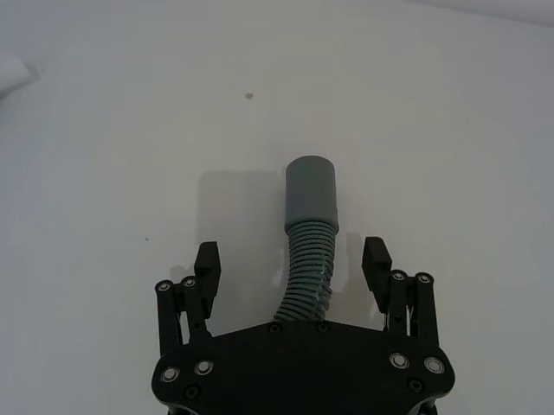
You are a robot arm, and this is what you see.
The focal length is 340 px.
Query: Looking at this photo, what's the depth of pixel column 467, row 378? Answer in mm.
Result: 174 mm
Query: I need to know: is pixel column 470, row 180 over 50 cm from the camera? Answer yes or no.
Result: No
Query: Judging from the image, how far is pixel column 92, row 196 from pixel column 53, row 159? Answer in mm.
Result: 44 mm
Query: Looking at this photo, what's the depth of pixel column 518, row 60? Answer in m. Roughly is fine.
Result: 0.25 m
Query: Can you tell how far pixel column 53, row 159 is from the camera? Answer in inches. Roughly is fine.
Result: 9 in
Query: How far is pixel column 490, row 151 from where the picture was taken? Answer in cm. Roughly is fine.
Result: 22 cm
